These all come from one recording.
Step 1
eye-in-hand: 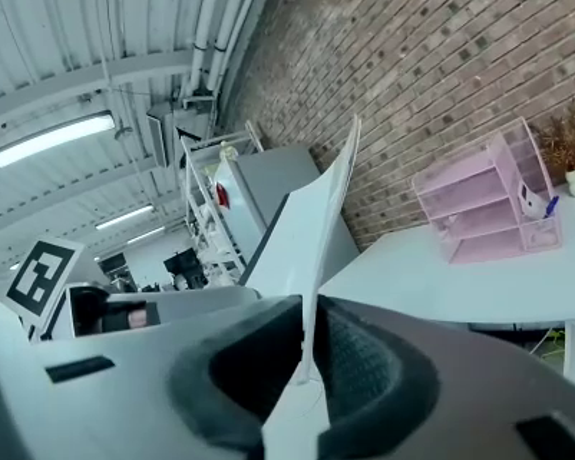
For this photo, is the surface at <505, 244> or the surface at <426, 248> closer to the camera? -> The surface at <505, 244>.
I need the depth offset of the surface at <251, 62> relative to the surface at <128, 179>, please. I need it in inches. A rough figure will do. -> -64 in.
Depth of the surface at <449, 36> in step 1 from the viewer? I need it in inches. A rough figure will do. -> 18 in.
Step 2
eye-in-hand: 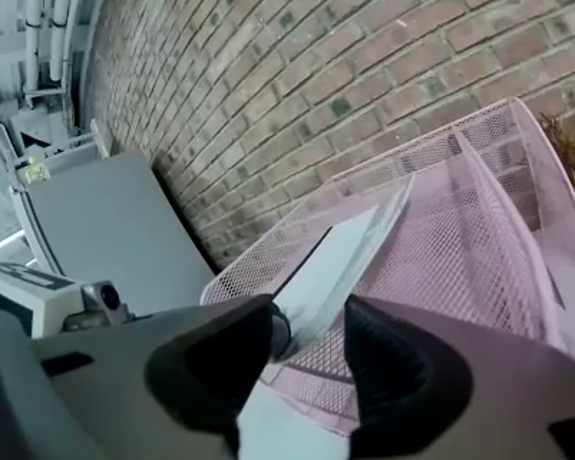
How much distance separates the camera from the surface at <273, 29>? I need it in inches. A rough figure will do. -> 14 in.
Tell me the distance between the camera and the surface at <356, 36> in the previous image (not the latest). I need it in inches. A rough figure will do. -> 29 in.
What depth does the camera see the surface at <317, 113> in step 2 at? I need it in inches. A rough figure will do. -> 16 in.
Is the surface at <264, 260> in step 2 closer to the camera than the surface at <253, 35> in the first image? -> Yes.
